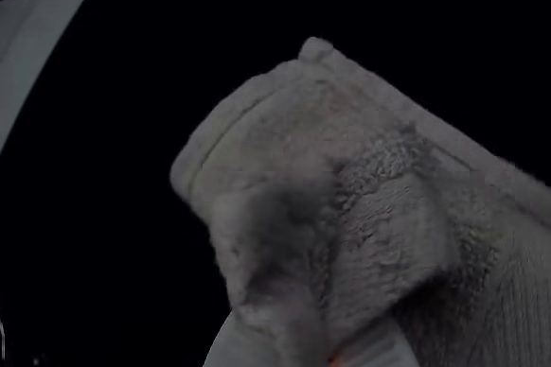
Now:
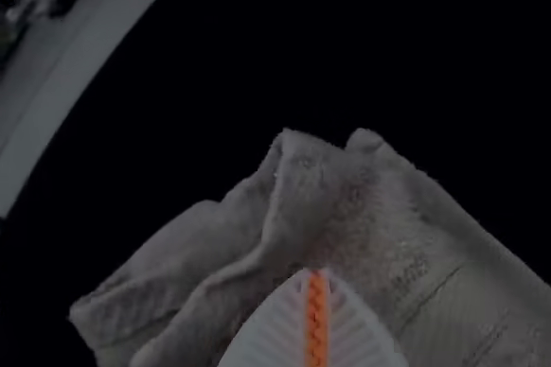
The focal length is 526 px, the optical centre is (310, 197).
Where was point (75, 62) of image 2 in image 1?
[38, 28]
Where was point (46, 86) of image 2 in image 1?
[12, 54]
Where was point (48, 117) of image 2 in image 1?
[18, 82]
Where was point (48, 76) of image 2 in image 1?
[12, 45]
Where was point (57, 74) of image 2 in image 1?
[21, 41]
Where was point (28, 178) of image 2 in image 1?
[6, 140]
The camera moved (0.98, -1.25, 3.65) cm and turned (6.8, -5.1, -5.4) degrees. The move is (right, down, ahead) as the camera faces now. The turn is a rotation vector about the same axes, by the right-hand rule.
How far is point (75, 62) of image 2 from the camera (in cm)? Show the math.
Match in image 1: (38, 28)
Lens distortion: too large to triangulate
Depth: about 52.8 cm
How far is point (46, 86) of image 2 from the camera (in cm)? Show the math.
Match in image 1: (12, 54)
Lens distortion: too large to triangulate
Depth: about 56.7 cm
